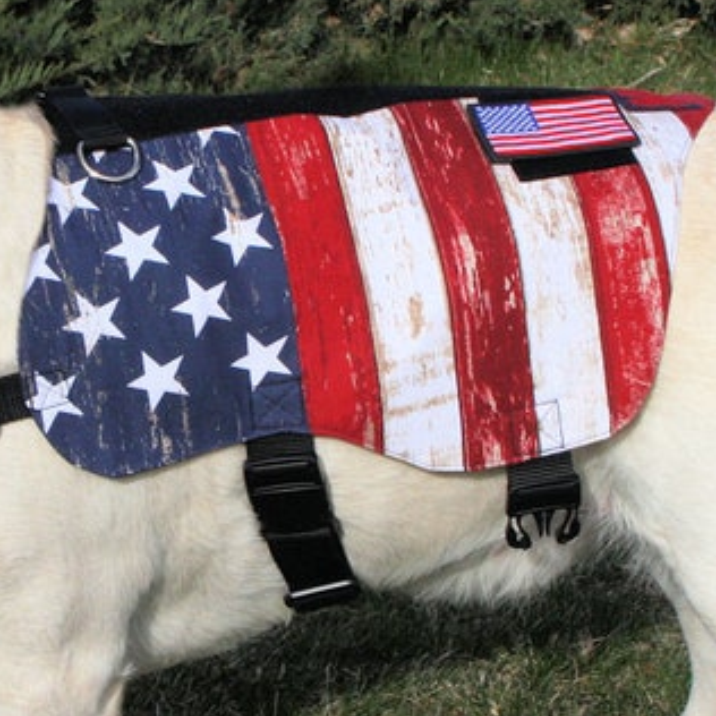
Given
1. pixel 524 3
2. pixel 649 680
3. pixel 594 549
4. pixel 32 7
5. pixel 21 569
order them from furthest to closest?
1. pixel 524 3
2. pixel 32 7
3. pixel 649 680
4. pixel 594 549
5. pixel 21 569

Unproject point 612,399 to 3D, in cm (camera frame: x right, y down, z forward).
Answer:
(41, 7, 268)

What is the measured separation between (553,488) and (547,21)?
568 cm

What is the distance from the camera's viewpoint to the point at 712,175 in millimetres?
2799

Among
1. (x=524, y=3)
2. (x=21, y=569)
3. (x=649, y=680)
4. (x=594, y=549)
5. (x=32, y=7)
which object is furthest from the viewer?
(x=524, y=3)

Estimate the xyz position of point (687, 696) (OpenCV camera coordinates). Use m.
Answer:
(0.78, 0.80, 3.92)

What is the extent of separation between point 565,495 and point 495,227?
47cm

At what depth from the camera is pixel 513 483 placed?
2.79 m

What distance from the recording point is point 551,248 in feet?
8.82

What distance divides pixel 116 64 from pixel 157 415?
4455 mm

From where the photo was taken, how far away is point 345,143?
273 centimetres

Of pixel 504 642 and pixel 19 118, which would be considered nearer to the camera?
pixel 19 118

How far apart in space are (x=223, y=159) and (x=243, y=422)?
434 mm

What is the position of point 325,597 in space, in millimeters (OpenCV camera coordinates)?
(-57, 412, 2815)

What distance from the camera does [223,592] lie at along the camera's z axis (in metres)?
2.83

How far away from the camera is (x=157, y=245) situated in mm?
2548

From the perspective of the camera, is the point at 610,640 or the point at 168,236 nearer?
the point at 168,236

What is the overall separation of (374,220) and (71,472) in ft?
2.08

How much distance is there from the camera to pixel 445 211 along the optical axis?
2.67m

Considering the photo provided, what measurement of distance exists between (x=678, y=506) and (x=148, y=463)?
884mm

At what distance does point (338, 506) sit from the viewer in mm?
2740

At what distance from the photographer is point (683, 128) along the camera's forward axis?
287 centimetres

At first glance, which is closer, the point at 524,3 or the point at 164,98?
the point at 164,98
